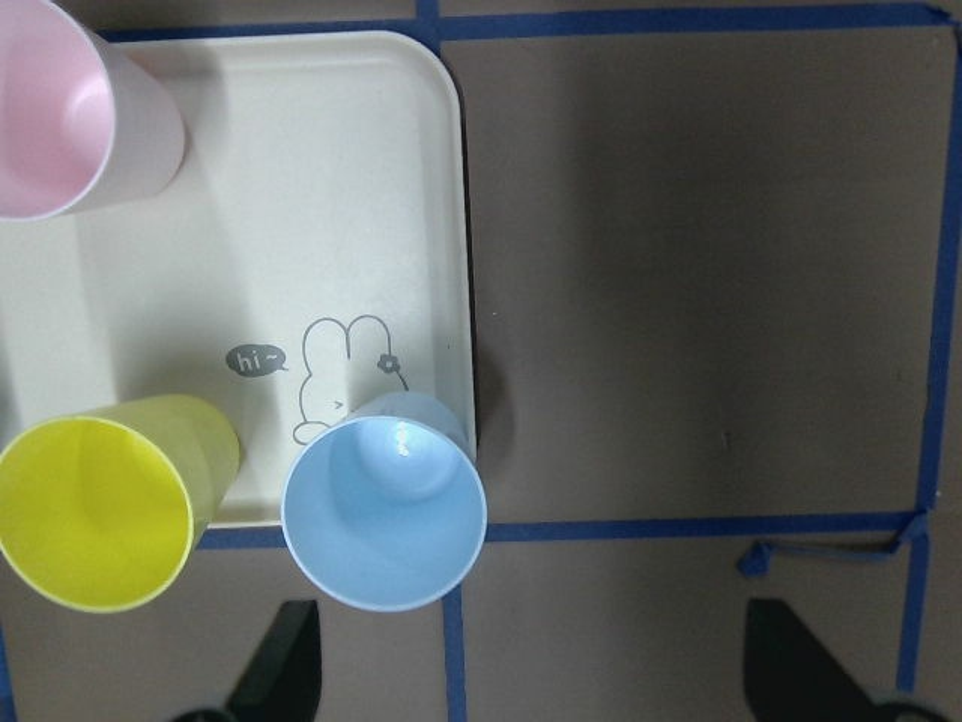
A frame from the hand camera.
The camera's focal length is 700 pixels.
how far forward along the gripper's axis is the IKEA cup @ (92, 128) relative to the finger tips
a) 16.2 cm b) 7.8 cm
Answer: a
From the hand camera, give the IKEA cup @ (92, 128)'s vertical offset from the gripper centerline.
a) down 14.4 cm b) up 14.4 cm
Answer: b
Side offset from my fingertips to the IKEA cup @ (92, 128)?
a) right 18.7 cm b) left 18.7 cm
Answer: b
